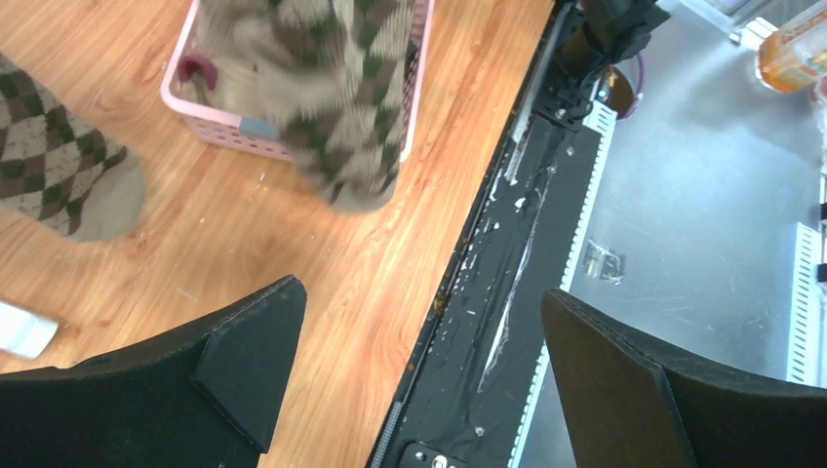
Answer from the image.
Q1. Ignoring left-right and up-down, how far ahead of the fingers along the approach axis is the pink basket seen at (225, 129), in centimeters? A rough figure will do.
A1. I'd say 22 cm.

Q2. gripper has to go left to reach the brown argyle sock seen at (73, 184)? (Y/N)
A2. Y

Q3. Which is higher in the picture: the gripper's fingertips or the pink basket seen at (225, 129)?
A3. The pink basket seen at (225, 129) is higher in the picture.

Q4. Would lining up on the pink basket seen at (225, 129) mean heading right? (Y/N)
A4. N

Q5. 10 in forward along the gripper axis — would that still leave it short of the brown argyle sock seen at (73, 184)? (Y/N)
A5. N

